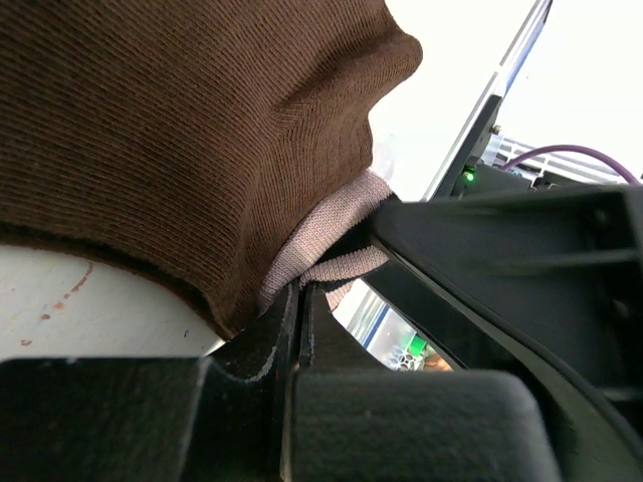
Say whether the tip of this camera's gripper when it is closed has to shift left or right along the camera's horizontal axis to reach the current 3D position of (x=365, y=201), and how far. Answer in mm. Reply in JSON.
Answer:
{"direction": "right", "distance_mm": 22}

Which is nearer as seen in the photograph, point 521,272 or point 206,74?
point 206,74

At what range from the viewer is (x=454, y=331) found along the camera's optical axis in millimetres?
172

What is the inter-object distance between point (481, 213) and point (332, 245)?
0.172 feet

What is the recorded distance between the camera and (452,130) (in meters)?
0.31

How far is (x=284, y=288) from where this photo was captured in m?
0.13

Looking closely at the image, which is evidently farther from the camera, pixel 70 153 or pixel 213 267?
pixel 213 267

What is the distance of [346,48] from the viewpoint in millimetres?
105

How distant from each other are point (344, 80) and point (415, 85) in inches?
4.09

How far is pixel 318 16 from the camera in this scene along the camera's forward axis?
0.09 meters

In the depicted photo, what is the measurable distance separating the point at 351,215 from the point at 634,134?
609 millimetres

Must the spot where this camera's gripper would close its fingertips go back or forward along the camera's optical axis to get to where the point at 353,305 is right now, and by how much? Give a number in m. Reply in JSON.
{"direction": "forward", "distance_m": 0.123}

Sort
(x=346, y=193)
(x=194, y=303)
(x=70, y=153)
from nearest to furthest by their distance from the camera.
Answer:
(x=70, y=153), (x=194, y=303), (x=346, y=193)

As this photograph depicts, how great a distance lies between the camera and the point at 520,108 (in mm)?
620

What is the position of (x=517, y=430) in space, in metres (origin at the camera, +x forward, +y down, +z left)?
(0.030, 0.015, -0.015)

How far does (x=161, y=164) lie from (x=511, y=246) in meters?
0.11

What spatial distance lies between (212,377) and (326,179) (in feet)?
0.34

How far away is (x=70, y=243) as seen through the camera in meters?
0.07

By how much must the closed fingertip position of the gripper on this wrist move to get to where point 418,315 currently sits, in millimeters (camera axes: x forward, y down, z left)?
(25, 14, -50)

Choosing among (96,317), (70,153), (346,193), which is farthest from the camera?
(346,193)

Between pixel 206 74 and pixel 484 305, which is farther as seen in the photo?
pixel 484 305

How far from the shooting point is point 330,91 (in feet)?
0.34

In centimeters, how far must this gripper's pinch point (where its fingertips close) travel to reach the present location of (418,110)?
12.6

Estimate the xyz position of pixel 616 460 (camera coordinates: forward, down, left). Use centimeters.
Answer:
(10.5, 5.8, -8.0)

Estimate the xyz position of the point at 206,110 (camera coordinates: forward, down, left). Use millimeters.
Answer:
(78, -26, 23)

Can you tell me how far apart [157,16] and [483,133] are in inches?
14.60

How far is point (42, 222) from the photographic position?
6.3cm
